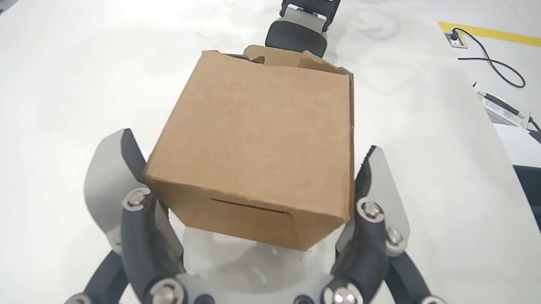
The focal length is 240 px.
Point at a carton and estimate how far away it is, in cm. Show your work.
Position in the image: (262, 143)
Edges: (167, 122), (353, 163)
Span in pixels = sqrt((353 - 167)**2 + (163 - 122)**2) = 190 px
Actual span ~ 8.2 cm
Depth = focal length * actual span / span in pixels = 240 * 8.2 / 190 = 10.4 cm
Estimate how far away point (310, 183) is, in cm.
9.1
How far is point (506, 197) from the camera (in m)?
0.174
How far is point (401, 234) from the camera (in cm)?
8.0
